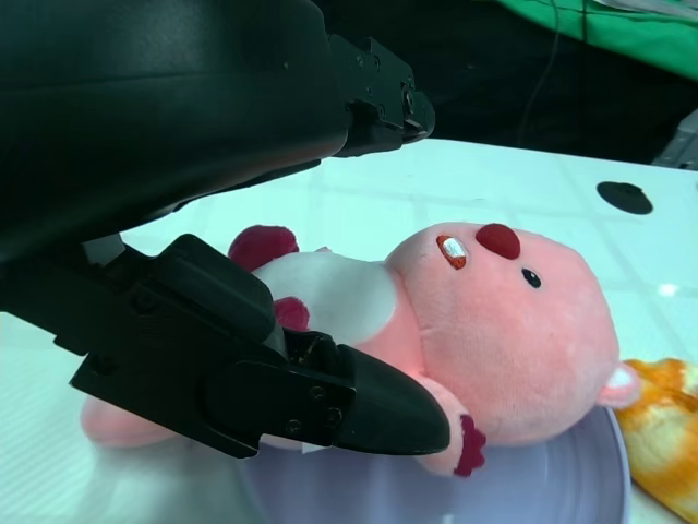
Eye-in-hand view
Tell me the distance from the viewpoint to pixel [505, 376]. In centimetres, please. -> That's 14.6 centimetres.
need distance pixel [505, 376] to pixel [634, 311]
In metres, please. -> About 0.241 metres, straight-line.
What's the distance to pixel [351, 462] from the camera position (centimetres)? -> Pixel [351, 462] sits about 20.4 centimetres away.
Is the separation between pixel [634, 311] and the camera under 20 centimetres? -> no
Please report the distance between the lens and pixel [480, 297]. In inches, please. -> Roughly 6.0 inches.
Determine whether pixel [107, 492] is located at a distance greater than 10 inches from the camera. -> no
